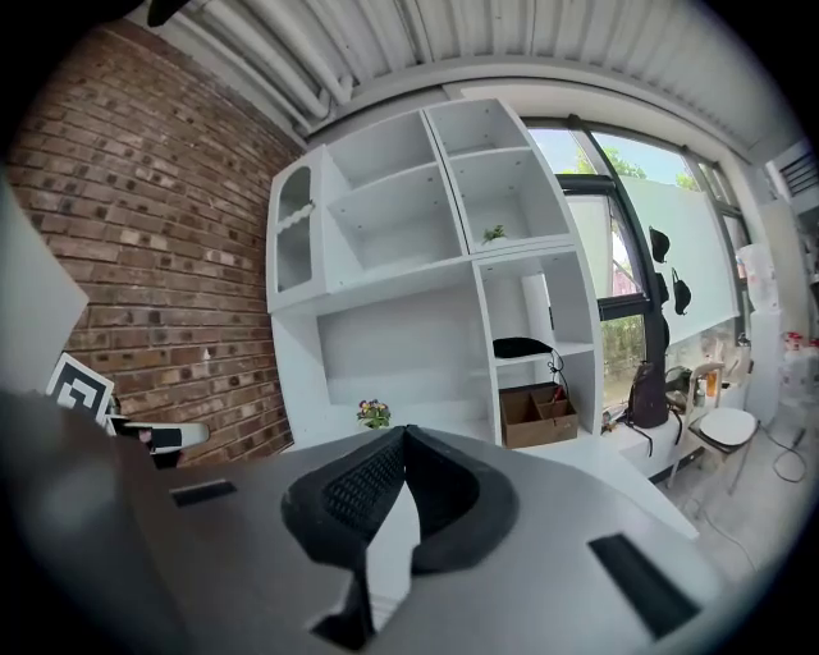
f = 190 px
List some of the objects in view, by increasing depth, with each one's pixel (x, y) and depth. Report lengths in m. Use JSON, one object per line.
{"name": "brown cardboard box", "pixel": [531, 416], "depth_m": 0.460}
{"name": "small green plant", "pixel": [497, 232], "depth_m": 0.476}
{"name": "small green plant", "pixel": [373, 413], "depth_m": 0.567}
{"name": "white shelf cabinet", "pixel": [403, 246], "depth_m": 0.727}

